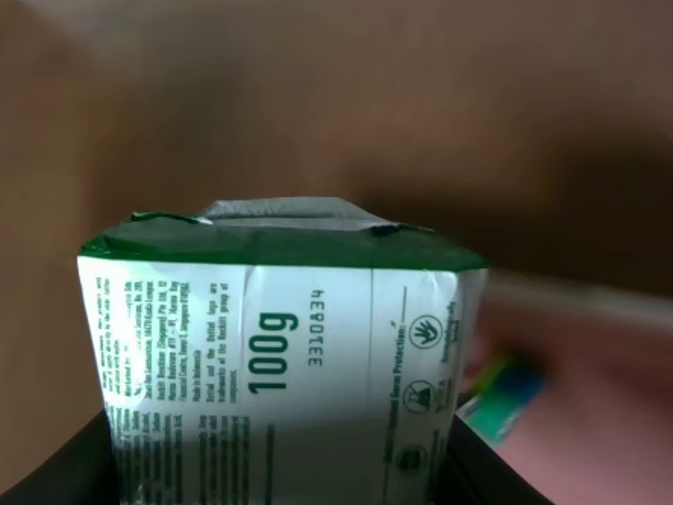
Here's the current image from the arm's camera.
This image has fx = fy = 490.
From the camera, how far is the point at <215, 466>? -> Roughly 2.6 inches.
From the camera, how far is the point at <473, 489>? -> Roughly 2.5 inches.
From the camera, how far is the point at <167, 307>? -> Roughly 2.4 inches.
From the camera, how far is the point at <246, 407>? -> Roughly 2.5 inches.
